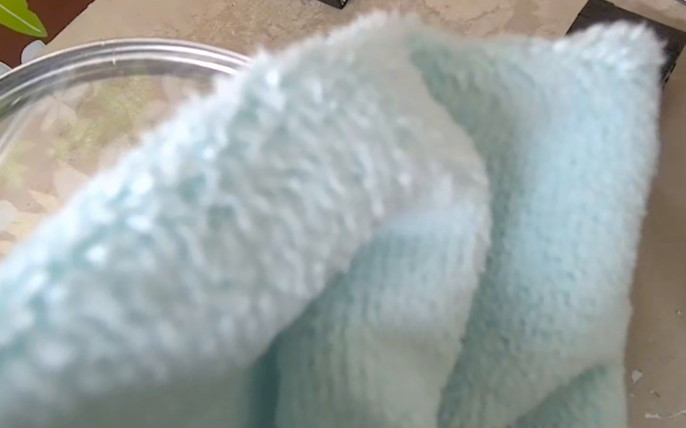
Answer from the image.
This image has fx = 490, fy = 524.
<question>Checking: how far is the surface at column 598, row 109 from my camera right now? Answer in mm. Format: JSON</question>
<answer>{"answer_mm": 78}</answer>
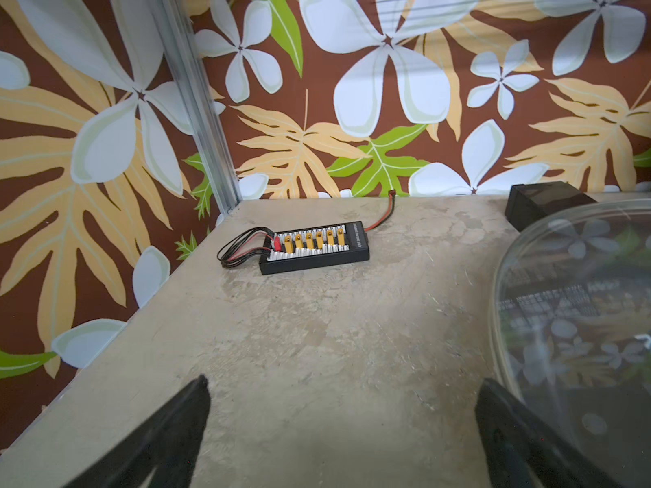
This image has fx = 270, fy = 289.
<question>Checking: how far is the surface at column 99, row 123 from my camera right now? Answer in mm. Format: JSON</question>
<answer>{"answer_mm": 345}</answer>
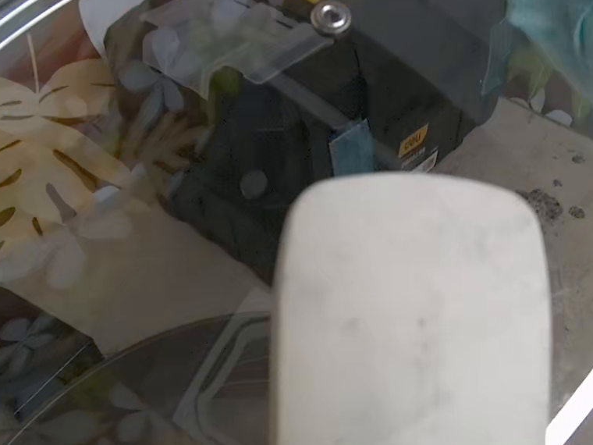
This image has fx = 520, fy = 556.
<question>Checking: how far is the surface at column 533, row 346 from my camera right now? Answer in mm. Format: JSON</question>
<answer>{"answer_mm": 69}</answer>
